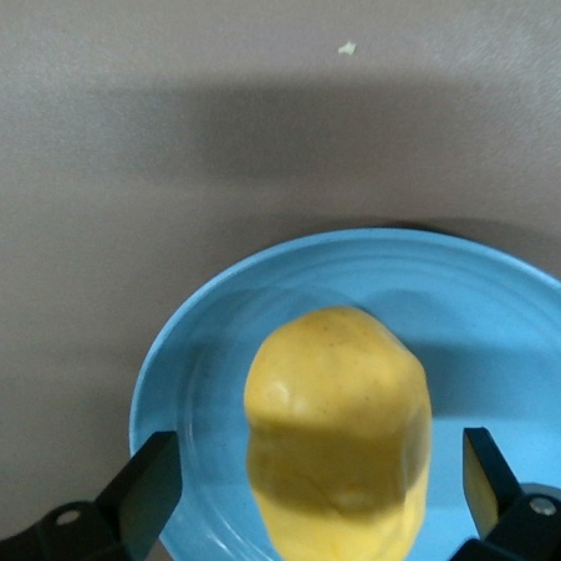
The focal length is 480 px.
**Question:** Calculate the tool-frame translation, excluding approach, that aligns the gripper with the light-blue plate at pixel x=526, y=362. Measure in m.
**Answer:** 0.073 right / 0.023 up

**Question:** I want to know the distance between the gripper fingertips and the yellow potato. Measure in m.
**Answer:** 0.032

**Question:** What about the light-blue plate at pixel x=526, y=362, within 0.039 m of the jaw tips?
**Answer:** no

